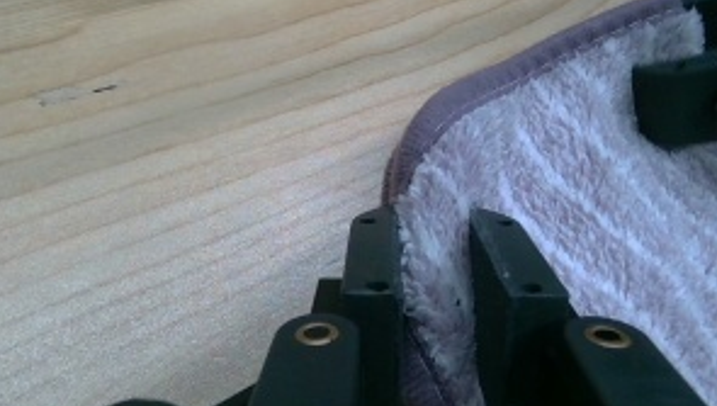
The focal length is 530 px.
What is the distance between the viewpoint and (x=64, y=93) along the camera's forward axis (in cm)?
12.5

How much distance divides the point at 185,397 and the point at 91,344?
0.020 metres

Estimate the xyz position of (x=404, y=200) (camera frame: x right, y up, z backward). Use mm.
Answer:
(9, 0, -100)

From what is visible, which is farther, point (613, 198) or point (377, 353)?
point (613, 198)

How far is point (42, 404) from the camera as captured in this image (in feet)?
0.293

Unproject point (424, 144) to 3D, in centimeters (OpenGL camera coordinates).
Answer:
(1.3, 1.2, -10.6)

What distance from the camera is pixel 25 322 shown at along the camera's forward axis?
96mm

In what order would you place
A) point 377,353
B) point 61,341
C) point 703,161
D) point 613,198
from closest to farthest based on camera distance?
point 377,353
point 61,341
point 613,198
point 703,161

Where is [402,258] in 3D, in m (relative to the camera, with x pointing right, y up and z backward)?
(0.008, -0.010, -0.092)

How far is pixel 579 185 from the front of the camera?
0.122 meters

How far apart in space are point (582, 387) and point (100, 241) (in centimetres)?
9.2

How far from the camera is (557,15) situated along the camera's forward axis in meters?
0.187

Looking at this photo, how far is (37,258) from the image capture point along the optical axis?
4.04 inches

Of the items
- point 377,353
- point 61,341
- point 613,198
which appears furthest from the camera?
point 613,198

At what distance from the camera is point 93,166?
11.6 centimetres

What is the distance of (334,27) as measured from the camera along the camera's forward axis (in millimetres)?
157

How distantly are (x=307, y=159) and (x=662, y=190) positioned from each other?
0.090m

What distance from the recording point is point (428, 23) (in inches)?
6.63

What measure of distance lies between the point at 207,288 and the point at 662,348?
91 mm

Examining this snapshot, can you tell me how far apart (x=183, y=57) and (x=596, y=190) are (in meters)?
0.108

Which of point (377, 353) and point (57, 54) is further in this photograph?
point (57, 54)

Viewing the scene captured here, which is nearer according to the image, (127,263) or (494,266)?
(494,266)
